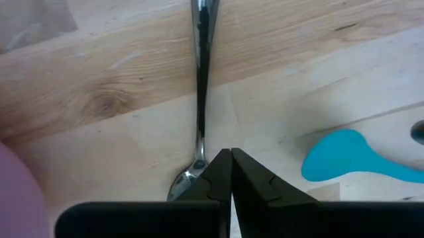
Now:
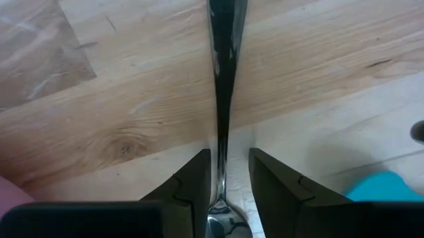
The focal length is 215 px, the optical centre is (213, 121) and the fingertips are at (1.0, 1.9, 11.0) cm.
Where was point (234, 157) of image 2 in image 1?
[212, 116]
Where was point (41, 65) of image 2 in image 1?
[20, 13]
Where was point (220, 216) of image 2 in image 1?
[197, 172]
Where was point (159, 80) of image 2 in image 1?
[141, 35]
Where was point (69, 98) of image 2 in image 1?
[50, 50]
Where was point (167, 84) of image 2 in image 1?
[149, 39]
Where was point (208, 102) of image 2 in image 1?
[188, 59]
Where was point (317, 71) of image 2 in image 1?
[290, 32]
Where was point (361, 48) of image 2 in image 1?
[329, 12]
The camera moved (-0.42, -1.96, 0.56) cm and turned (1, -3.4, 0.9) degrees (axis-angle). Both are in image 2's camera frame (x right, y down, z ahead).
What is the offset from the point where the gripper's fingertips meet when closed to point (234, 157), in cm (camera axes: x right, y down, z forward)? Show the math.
Same point in image 1: (212, 116)
Lens distortion: small
Corrected for the turn = (212, 116) rotated by (-1, 3.4, -0.9) degrees = (225, 120)
Disparity in y = 120 − 157 = -37 px
Pixels from centre = 120 − 121 = -1 px
Depth = (focal length × move down − pixels from centre × move ahead) / disparity = (215 × (-1.96) − (-1) × 0.56) / (-37) = (-421.4 − (-0.56)) / (-37) = -420.84 / (-37) = 11.4 cm
Right of the camera = (x − centre x) × depth / focal length = (234 − 213) × 11.4 / 215 = 1.1 cm
Down from the camera = (y − centre y) × depth / focal length = (157 − 121) × 11.4 / 215 = 1.9 cm
Offset = (right, down, depth) − fingertips = (1.1, 1.9, 11.4) − (1.0, 1.9, 11.0) = (0.1, 0.0, 0.4) cm
If I closed now, would that point be between the fingertips? yes
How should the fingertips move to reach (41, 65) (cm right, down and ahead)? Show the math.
Same point in image 1: (20, 13)
Lens distortion: small
Corrected for the turn = (20, 13) rotated by (-1, 3.4, -0.9) degrees = (42, 26)
Disparity in y = 26 − 65 = -39 px
Pixels from centre = 26 − 121 = -95 px
Depth = (focal length × move down − pixels from centre × move ahead) / disparity = (215 × (-1.96) − (-95) × 0.56) / (-39) = (-421.4 − (-53.2)) / (-39) = -368.2 / (-39) = 9.4 cm
Right of the camera ≈ -7.7 cm
Down from the camera ≈ -2.5 cm
Offset = (right, down, depth) − fingertips = (-7.7, -2.5, 9.4) − (1.0, 1.9, 11.0) = (-8.7, -4.4, -1.6) cm
If I closed now, would that point be between the fingertips? no
